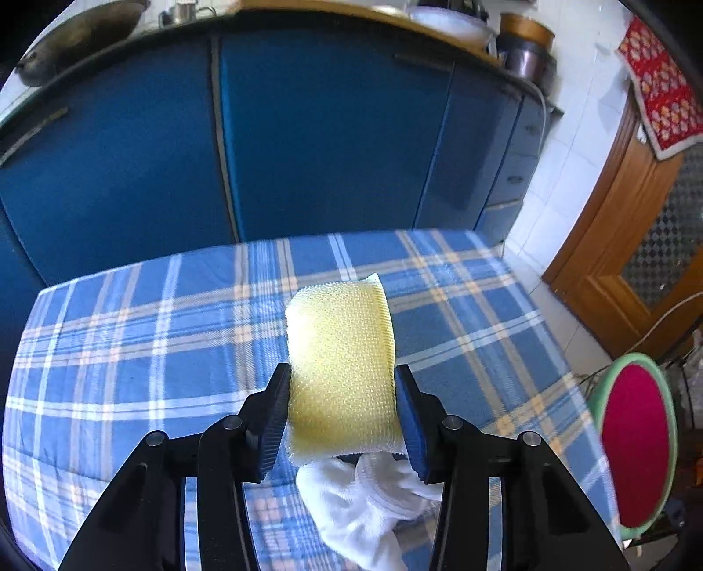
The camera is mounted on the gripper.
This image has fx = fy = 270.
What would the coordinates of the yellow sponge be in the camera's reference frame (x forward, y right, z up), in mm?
(111, -2, -27)

